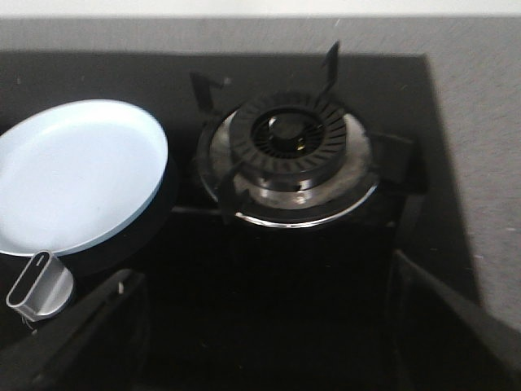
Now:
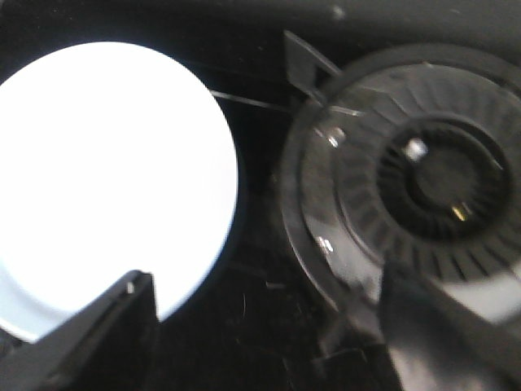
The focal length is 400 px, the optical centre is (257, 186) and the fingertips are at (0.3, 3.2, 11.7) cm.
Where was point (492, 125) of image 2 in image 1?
[309, 105]
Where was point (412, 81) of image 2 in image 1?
[264, 95]
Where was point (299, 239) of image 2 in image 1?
[211, 183]
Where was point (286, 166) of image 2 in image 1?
[200, 148]
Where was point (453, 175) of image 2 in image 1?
[292, 125]
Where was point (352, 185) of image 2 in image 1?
[236, 139]
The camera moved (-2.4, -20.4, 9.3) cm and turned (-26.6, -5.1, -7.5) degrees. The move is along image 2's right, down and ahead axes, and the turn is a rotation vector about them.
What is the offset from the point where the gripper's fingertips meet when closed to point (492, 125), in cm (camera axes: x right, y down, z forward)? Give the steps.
In image 1: (309, 105)
Lens distortion: small
Corrected for the turn = (309, 105) rotated by (26.6, 5.1, 7.5) degrees = (391, -117)
Disparity in y = -117 - 125 = -242 px
Pixels from centre = -117 - 186 = -303 px
Depth = (focal length × move down - pixels from centre × move ahead) / disparity = (400 × (-20.4) - (-303) × 9.3) / (-242) = (-8160 - (-2817.9)) / (-242) = -5342.1 / (-242) = 22.1 cm
Right of the camera ≈ 12.8 cm
Down from the camera ≈ -3.3 cm
From the fingertips = (right, down, depth) - fingertips = (12.8, -3.3, 22.1) - (0.3, 3.2, 11.7) = (12.5, -6.5, 10.4) cm
Between the fingers? no
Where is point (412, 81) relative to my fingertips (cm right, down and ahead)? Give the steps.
In image 1: (264, 95)
Lens distortion: small
Corrected for the turn = (264, 95) rotated by (26.6, 5.1, 7.5) degrees = (337, -139)
Disparity in y = -139 - 81 = -220 px
Pixels from centre = -139 - 186 = -325 px
Depth = (focal length × move down - pixels from centre × move ahead) / disparity = (400 × (-20.4) - (-325) × 9.3) / (-220) = (-8160 - (-3022.5)) / (-220) = -5137.5 / (-220) = 23.4 cm
Right of the camera ≈ 8.9 cm
Down from the camera ≈ -6.1 cm
From the fingertips = (right, down, depth) - fingertips = (8.9, -6.1, 23.4) - (0.3, 3.2, 11.7) = (8.6, -9.3, 11.7) cm
Between the fingers? no
